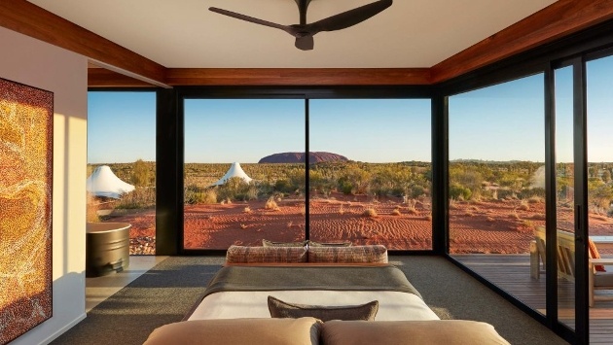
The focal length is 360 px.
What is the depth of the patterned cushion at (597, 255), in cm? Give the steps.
Edges: (589, 238), (601, 272)
Real size ~ 27.4 cm
Apparent size = sqrt((601 - 589)**2 + (272 - 238)**2) = 36 px
Distance from the camera = focal length * real size / apparent size = 360 * 27.4 / 36 = 274.0 cm
